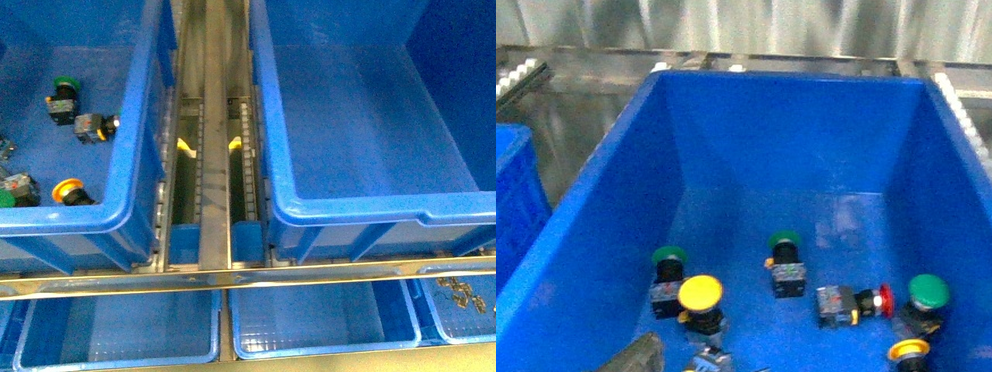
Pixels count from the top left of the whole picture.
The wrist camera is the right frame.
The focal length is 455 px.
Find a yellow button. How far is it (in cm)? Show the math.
Location: (701, 294)
Endpoints: (678, 293), (722, 293)
Size in the image = 722 − 678 = 44 px
Physical size ≈ 4.1 cm
Distance = focal length × physical size / size in the image = 455 × 4.1 / 44 = 42.4 cm
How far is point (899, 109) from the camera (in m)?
0.59
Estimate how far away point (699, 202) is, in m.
0.64
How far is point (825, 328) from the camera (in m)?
0.47
